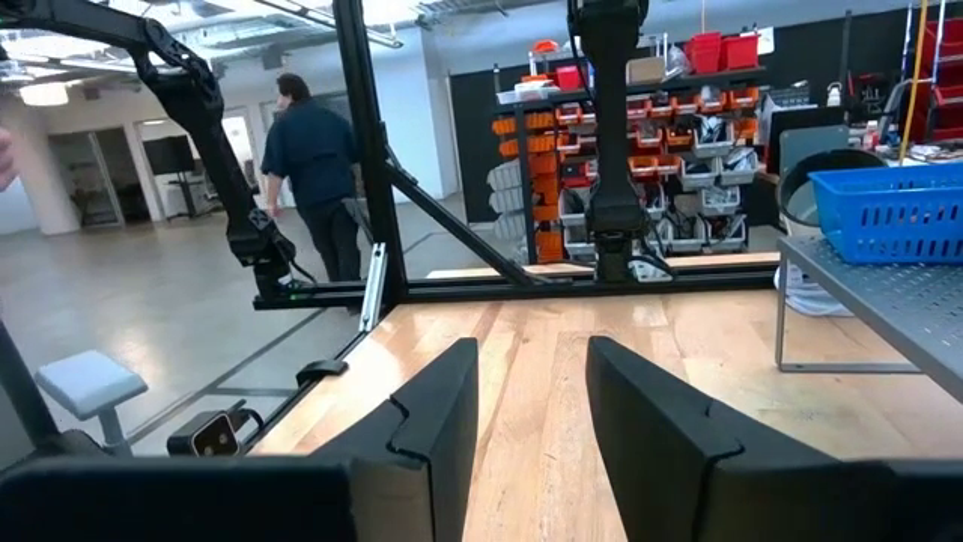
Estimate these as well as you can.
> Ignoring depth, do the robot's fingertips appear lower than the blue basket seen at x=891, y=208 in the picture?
yes
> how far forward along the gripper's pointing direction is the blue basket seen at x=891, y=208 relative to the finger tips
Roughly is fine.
approximately 24 cm
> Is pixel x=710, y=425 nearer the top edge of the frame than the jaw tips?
no
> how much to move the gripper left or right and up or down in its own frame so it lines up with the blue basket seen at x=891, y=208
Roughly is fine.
right 28 cm and down 2 cm
